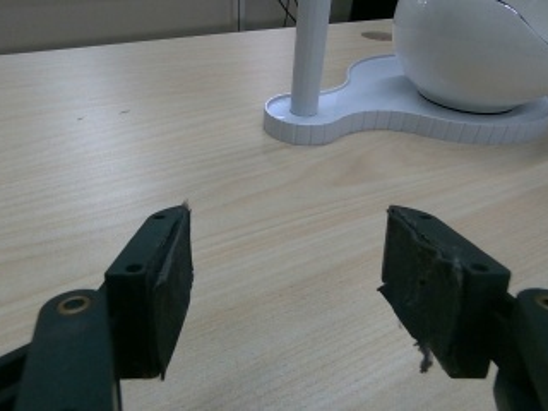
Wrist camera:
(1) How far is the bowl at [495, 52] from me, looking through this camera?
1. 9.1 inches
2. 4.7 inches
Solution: 1
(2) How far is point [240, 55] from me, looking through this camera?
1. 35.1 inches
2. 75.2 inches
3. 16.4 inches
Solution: 3
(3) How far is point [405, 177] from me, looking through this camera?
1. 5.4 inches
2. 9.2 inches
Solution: 2
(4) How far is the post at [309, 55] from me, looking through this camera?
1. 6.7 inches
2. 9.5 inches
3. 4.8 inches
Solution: 2
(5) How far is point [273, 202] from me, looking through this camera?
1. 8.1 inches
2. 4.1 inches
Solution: 1
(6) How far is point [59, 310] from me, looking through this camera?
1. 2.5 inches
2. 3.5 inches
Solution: 1
